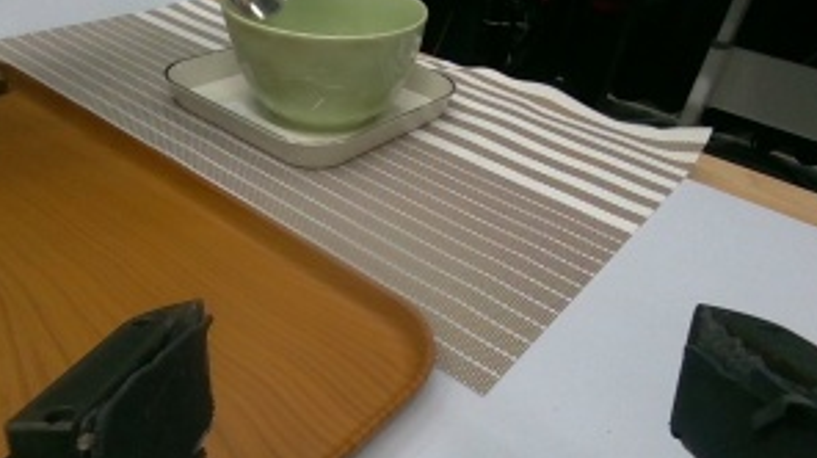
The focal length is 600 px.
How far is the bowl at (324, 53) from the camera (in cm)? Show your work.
Physical span ≈ 10.0 cm
Edge pixels: (235, 53), (415, 53)
Span in pixels = 415 - 235 = 180 px
Distance from the camera = focal length * physical span / span in pixels = 600 * 10.0 / 180 = 33.3 cm
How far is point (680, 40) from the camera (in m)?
1.50
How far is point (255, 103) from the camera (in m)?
0.39
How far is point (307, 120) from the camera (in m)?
0.35
